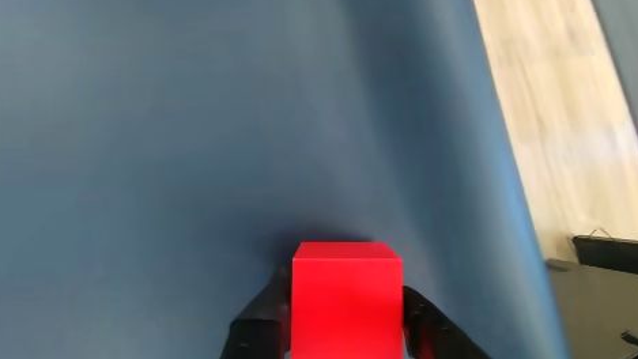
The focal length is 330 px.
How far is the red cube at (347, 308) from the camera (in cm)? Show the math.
Actual size ≈ 3.8 cm
Edges: (291, 308), (401, 308)
Size in the image = 401 − 291 = 110 px
Distance = focal length × actual size / size in the image = 330 × 3.8 / 110 = 11.4 cm
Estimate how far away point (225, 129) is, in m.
0.152
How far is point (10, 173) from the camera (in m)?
0.137
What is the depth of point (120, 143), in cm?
14.4
